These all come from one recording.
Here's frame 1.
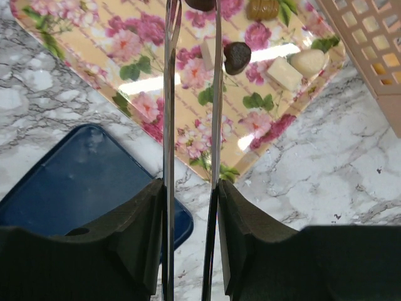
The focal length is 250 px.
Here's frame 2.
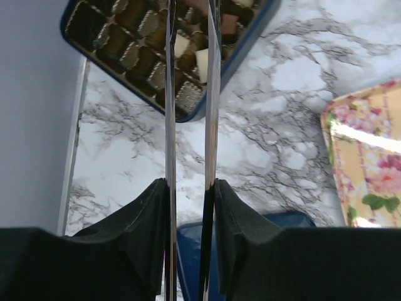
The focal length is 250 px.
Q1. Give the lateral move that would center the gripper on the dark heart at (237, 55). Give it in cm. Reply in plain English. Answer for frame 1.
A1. The lateral offset of the dark heart at (237, 55) from the gripper fingertips is 4.3 cm right.

